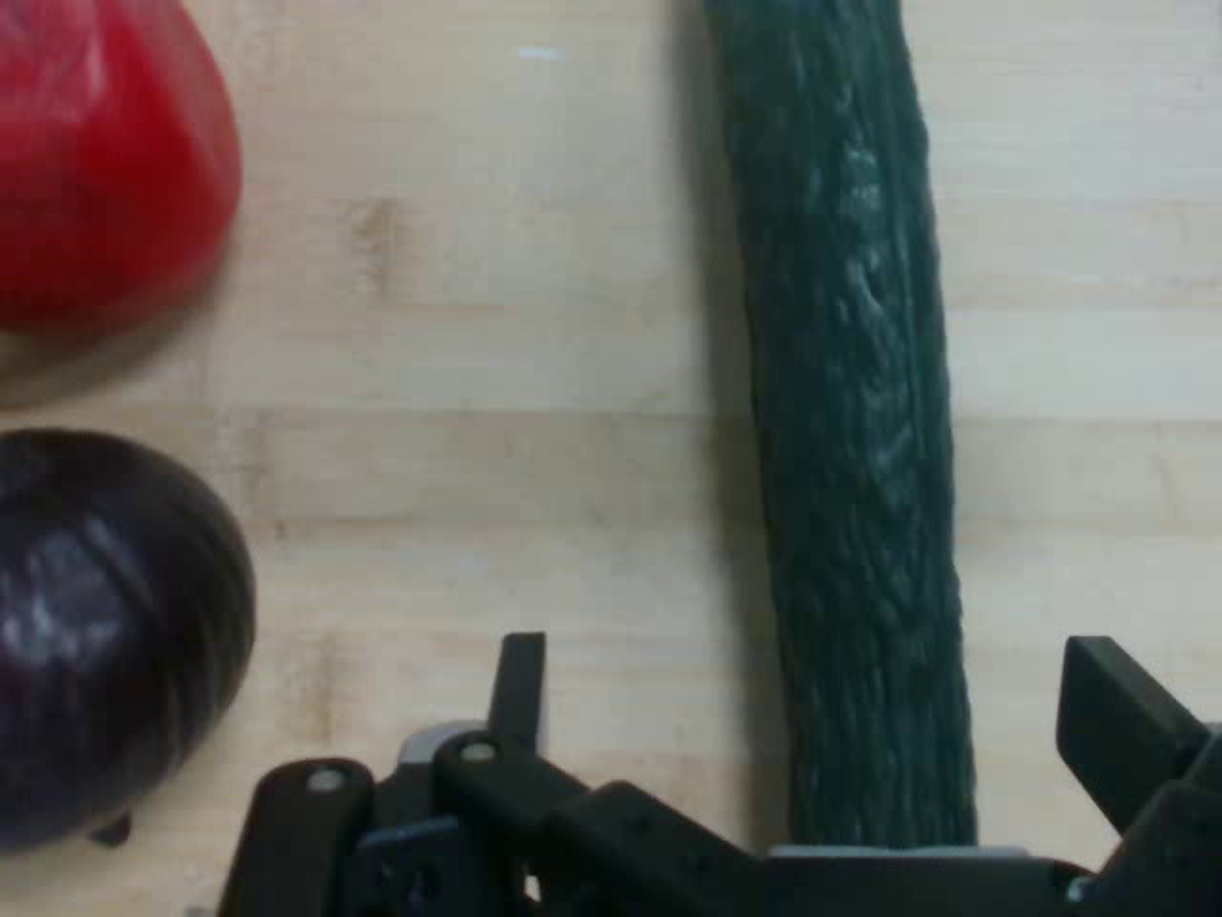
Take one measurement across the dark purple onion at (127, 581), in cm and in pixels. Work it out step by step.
Real size ≈ 6.4 cm
Endpoints: (127, 440), (127, 812)
Size in the image = 812 - 440 = 372 px
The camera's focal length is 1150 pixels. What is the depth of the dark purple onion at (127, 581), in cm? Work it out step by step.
Distance = focal length * real size / size in the image = 1150 * 6.4 / 372 = 19.8 cm
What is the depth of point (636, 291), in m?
0.254
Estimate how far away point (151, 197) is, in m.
0.210
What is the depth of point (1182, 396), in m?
0.249
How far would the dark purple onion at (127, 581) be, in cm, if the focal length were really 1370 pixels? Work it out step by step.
Distance = focal length * real size / size in the image = 1370 * 6.4 / 372 = 23.6 cm
